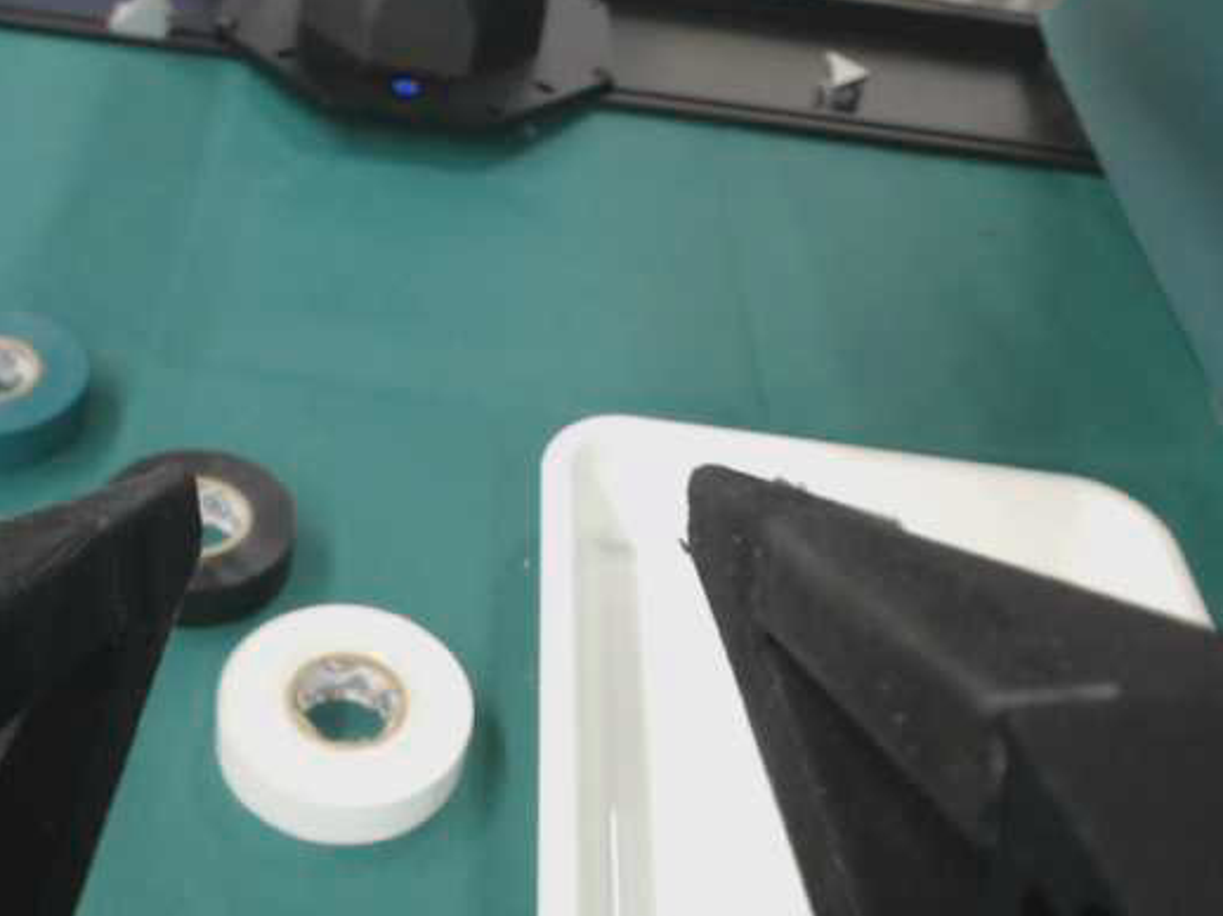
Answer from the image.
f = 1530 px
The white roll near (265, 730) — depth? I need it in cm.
It's about 44.2 centimetres away.

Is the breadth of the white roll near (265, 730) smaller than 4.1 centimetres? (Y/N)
N

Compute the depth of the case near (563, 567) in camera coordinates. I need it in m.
Roughly 0.479 metres from the viewpoint.

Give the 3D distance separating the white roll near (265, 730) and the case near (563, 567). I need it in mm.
Looks like 105 millimetres.

